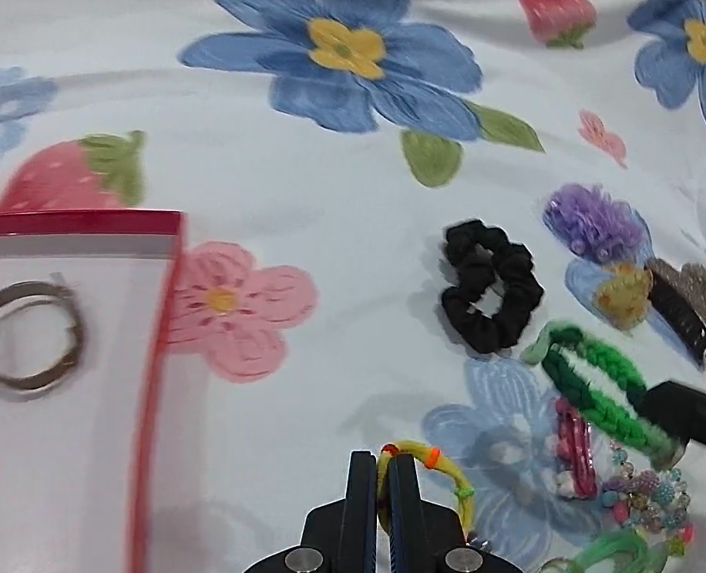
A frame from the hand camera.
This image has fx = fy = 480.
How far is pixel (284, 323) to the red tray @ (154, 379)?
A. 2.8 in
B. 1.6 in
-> A
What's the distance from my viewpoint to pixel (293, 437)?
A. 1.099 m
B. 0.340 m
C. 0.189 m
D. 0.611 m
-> C
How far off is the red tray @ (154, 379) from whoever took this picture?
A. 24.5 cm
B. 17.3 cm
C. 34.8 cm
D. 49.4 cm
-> B
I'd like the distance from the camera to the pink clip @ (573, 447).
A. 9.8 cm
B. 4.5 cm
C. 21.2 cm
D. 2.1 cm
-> C
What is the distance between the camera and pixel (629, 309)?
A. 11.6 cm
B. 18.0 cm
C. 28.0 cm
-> C
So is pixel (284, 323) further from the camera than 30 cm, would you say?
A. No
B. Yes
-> A
